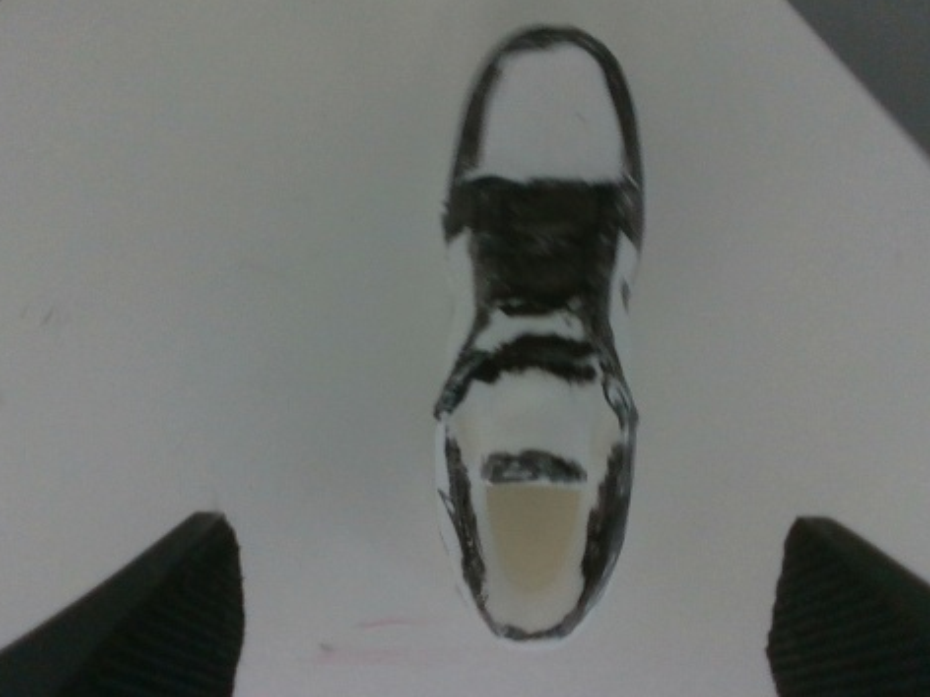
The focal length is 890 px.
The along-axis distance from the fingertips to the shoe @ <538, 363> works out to 96 millimetres.
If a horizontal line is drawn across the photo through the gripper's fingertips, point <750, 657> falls below it.
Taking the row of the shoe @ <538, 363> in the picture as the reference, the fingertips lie below it.
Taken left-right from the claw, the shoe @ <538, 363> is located 12 millimetres to the right.
